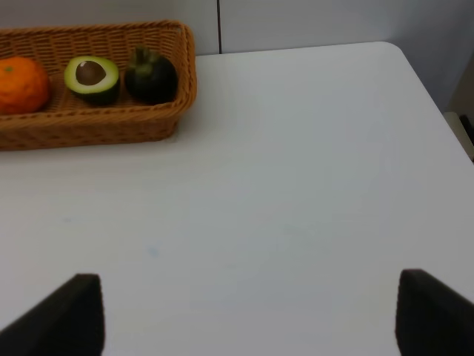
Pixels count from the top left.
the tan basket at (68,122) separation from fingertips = 41.1 centimetres
